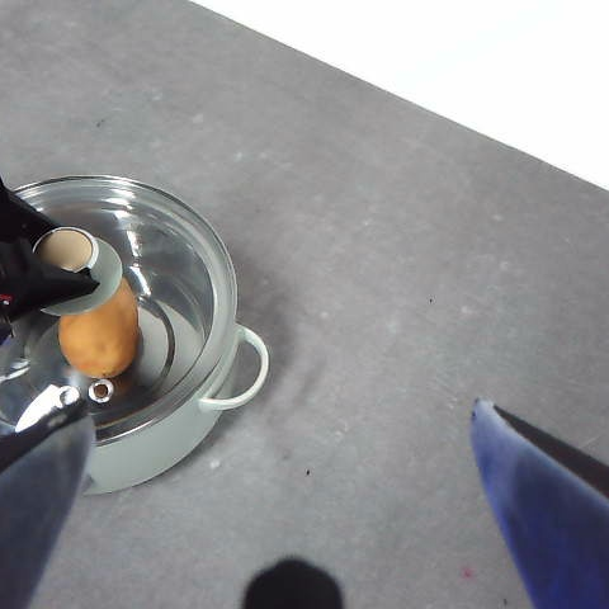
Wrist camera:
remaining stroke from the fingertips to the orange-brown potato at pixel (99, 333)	30.0 centimetres
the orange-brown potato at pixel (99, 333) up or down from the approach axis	down
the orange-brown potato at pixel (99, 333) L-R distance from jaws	14.5 centimetres left
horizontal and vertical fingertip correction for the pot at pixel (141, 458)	10.7 centimetres left and 19.3 centimetres down
